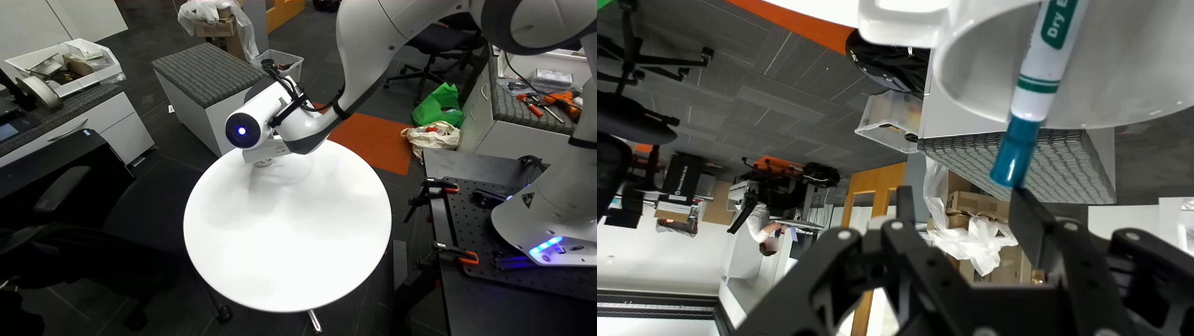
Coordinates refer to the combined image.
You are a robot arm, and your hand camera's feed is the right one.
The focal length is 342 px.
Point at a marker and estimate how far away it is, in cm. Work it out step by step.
Location: (1033, 100)
Opposite edges: (1017, 83), (1054, 96)
Span in pixels = √((1054 − 1017)² + (96 − 83)²) = 39 px
True span ≈ 1.6 cm
Distance = focal length × true span / span in pixels = 342 × 1.6 / 39 = 14.0 cm
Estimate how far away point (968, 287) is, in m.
0.09
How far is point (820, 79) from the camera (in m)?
2.07
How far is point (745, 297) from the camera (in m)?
6.39
